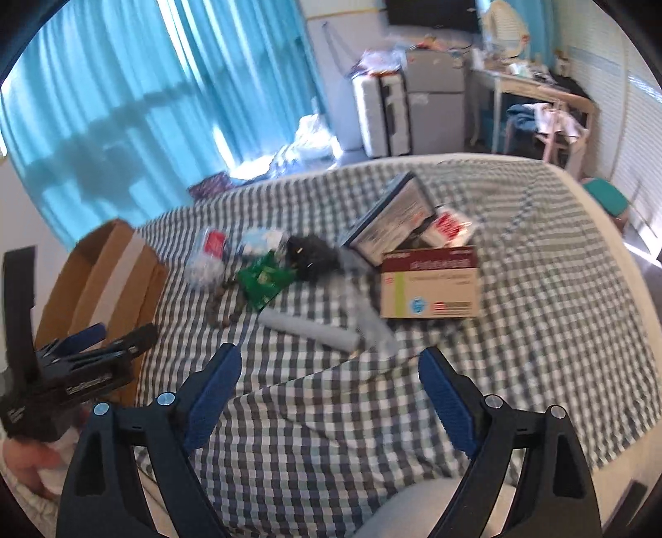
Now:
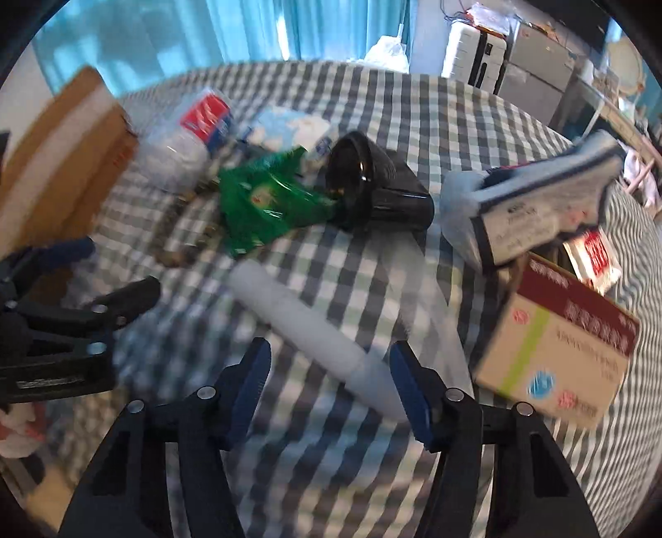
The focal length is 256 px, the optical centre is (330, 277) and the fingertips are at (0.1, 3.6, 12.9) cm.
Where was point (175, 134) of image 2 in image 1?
[204, 259]
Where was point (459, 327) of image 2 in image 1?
[371, 301]
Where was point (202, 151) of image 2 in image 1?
[220, 264]
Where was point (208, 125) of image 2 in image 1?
[219, 248]
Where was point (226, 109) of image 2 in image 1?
[225, 237]
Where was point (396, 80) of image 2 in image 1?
[310, 184]
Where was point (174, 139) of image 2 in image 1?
[205, 262]
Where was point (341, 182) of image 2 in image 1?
[296, 259]
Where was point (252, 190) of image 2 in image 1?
[257, 276]
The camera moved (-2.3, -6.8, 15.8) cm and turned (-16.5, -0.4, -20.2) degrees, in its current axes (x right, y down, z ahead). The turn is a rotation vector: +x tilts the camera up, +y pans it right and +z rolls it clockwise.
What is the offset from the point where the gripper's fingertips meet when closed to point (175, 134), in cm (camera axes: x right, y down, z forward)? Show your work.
Same point in image 1: (204, 259)
Lens distortion: too large to triangulate
Depth by eye ≈ 14.7 cm
Right of the camera ≈ -12.0 cm
Down from the camera ≈ -11.0 cm
Offset = (right, down, depth) - fingertips = (-12.0, -11.0, 14.7) - (0.1, 3.6, 12.9) = (-12.1, -14.6, 1.8) cm
Between the fingers? no
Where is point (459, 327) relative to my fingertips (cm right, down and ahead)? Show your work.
Same point in image 1: (371, 301)
Lens distortion: large, but it mostly cancels out here
With the camera's turn undone = (371, 301) rotated by (16.5, 0.4, 20.2) degrees = (375, 241)
Shift in y = 241 - 327 = -86 px
Pixels from centre = 241 - 277 = -36 px
Depth = (focal length * move down - pixels from centre * move ahead) / shift = (256 * (-6.8) - (-36) * 15.8) / (-86) = (-1740.8 - (-568.8)) / (-86) = -1172 / (-86) = 13.6 cm
Right of the camera ≈ 7.6 cm
Down from the camera ≈ 3.0 cm
Offset = (right, down, depth) - fingertips = (7.6, 3.0, 13.6) - (0.1, 3.6, 12.9) = (7.5, -0.6, 0.7) cm
Between the fingers? no
